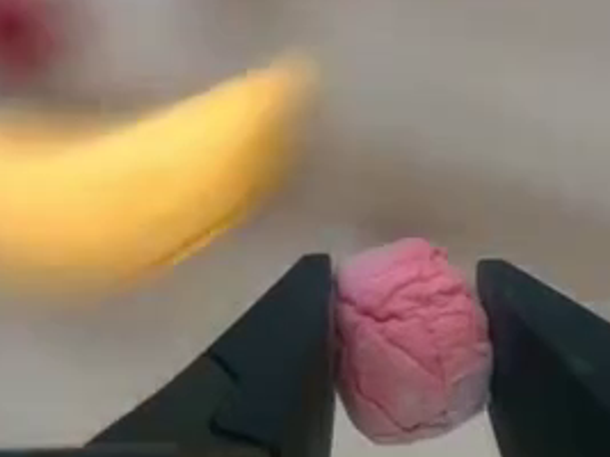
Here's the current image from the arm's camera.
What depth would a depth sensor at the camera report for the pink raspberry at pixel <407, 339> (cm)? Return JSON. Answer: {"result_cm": 9.4}
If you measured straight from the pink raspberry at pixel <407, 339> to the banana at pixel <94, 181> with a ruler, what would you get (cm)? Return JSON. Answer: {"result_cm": 9.5}
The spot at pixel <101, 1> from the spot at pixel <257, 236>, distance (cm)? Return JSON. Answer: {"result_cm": 7.1}
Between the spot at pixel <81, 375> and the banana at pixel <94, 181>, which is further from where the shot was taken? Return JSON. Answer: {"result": "spot at pixel <81, 375>"}
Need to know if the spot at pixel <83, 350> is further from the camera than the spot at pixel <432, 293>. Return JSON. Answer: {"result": true}
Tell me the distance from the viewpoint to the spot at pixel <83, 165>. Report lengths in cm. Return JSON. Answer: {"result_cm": 16.6}
